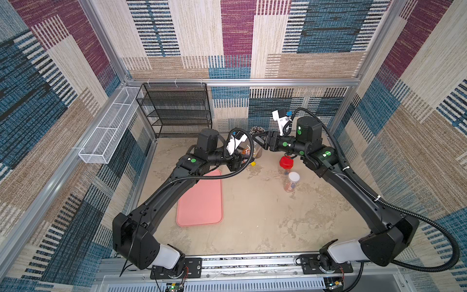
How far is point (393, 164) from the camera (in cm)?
77.7
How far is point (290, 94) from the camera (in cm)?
106.3
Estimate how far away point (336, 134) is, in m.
1.219
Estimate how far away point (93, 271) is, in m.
0.731
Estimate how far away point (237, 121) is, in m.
1.199
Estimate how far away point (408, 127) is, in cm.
70.1
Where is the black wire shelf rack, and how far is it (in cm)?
(171, 109), 111.5 cm
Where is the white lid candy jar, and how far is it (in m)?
(290, 187), 0.938 m
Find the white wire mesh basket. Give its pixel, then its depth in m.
(99, 149), 0.713 m
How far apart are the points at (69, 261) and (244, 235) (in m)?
0.642
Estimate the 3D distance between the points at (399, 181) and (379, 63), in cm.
53.4
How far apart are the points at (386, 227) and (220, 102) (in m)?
0.927
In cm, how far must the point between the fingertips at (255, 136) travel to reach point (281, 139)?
11.1
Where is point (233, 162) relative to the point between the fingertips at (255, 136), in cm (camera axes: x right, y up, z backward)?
-8.4, -9.4, 5.2
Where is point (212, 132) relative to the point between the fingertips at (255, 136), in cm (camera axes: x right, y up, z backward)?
-15.0, 0.3, 10.1
